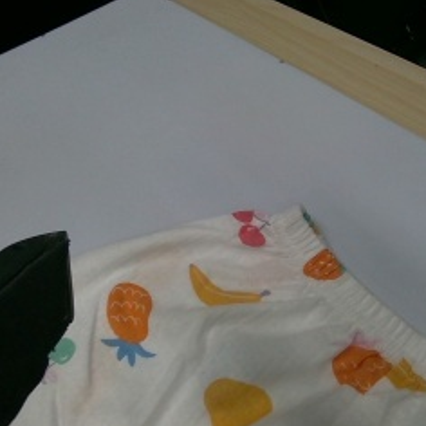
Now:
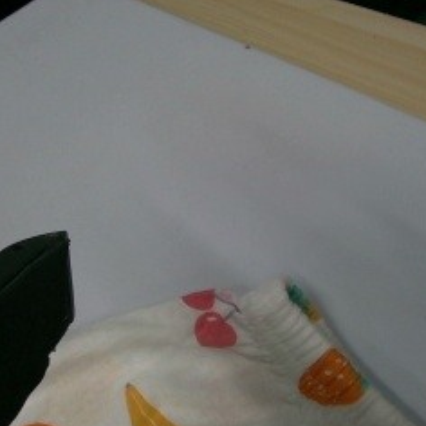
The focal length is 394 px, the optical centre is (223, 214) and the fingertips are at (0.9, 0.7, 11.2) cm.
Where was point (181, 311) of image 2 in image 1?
[231, 221]
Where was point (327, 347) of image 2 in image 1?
[323, 247]
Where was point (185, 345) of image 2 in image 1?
[231, 243]
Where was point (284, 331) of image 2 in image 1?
[296, 236]
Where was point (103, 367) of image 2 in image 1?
[173, 255]
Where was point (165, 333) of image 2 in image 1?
[219, 233]
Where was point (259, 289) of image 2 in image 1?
[283, 211]
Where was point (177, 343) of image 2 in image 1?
[226, 241]
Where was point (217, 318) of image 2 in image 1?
[254, 228]
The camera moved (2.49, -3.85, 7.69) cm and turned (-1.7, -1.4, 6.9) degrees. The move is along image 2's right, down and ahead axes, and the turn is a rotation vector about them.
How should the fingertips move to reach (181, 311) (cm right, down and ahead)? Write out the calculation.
In image 1: (231, 221)
Lens distortion: small
With the camera's turn undone = (231, 221) rotated by (1.7, 1.4, -6.9) degrees = (241, 208)
Shift in y = 208 - 311 = -103 px
Pixels from centre = 208 - 214 = -6 px
Depth = (focal length * move down - pixels from centre * move ahead) / shift = (394 * (-3.85) - (-6) * 7.69) / (-103) = (-1516.9 - (-46.14)) / (-103) = -1470.76 / (-103) = 14.3 cm
Right of the camera = (x - centre x) * depth / focal length = (181 - 223) * 14.3 / 394 = -1.5 cm
Down from the camera = (y - centre y) * depth / focal length = (311 - 214) * 14.3 / 394 = 3.5 cm
From the fingertips = (right, down, depth) - fingertips = (-1.5, 3.5, 14.3) - (0.9, 0.7, 11.2) = (-2.4, 2.8, 3.1) cm
Would closing now pinch that exact spot? no
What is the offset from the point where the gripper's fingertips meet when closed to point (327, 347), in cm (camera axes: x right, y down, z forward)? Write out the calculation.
In image 1: (323, 247)
Lens distortion: small
With the camera's turn undone = (323, 247) rotated by (1.7, 1.4, -6.9) degrees = (336, 223)
Shift in y = 223 - 347 = -124 px
Pixels from centre = 223 - 214 = 9 px
Depth = (focal length * move down - pixels from centre * move ahead) / shift = (394 * (-3.85) - 9 * 7.69) / (-124) = (-1516.9 - 69.21) / (-124) = -1586.11 / (-124) = 12.8 cm
Right of the camera = (x - centre x) * depth / focal length = (327 - 223) * 12.8 / 394 = 3.4 cm
Down from the camera = (y - centre y) * depth / focal length = (347 - 214) * 12.8 / 394 = 4.3 cm
From the fingertips = (right, down, depth) - fingertips = (3.4, 4.3, 12.8) - (0.9, 0.7, 11.2) = (2.5, 3.6, 1.6) cm
Would closing now pinch that exact spot? no
